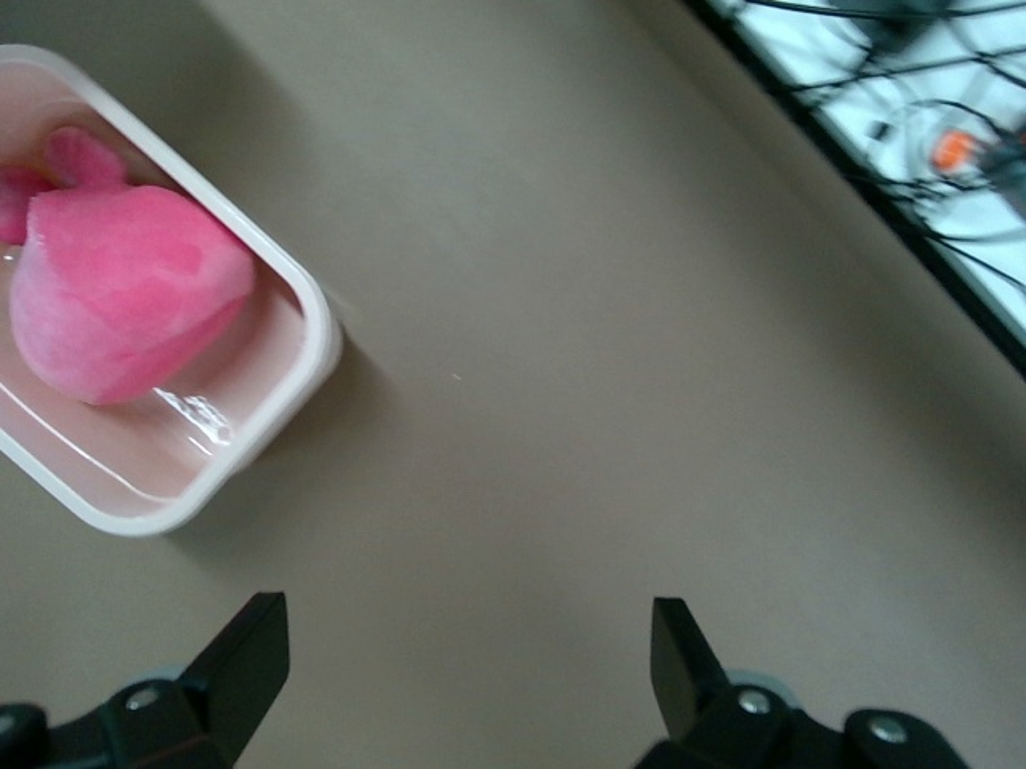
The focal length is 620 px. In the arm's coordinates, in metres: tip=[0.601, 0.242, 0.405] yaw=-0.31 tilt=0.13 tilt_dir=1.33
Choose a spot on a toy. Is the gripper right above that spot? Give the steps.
Toy: pixel (130, 279)
Where the gripper would land: (505, 458)
Gap right in the image ≈ -0.255 m
Gap up in the image ≈ 0.142 m
Image right, in the arm's axes = (cos(yaw), sin(yaw)) = (cos(-0.31), sin(-0.31)) = (0.952, -0.305)
Image up, in the arm's axes = (-sin(yaw), cos(yaw)) = (0.305, 0.952)
Move = gap right × image right + gap up × image up = -0.255 × (0.952, -0.305) + 0.142 × (0.305, 0.952) = (-0.199, 0.213) m
Target = tip + move = (0.601, 0.242) + (-0.199, 0.213) = (0.402, 0.455) m
Distance to move = √((-0.199)² + 0.213²) = 0.291 m
Lined up (within 0.02 m)? 0.291 ≥ 0.02, so no
